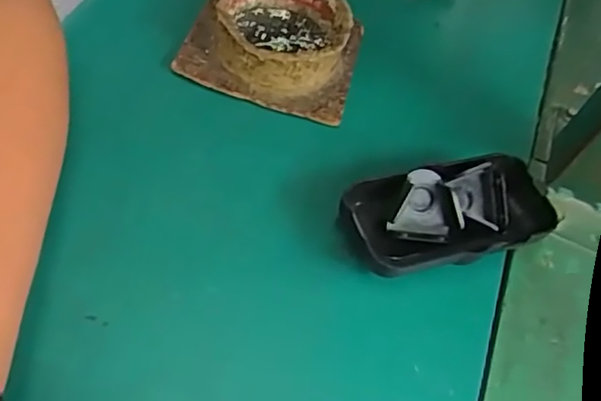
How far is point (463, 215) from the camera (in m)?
0.306
